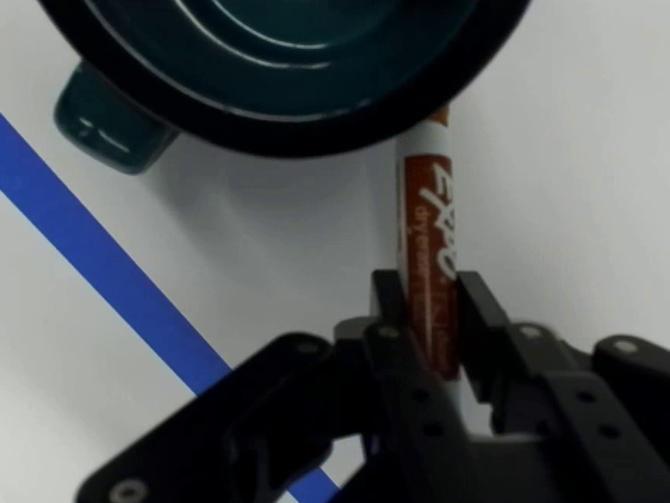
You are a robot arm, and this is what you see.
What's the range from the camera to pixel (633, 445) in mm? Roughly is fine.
The image puts pixel (633, 445) at a depth of 86 millimeters.
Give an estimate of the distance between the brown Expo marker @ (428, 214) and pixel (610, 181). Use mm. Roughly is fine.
A string stretched from the brown Expo marker @ (428, 214) to pixel (610, 181) would measure 100 millimeters.
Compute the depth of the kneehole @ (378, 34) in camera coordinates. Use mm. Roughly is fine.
The camera can't see the kneehole from here.
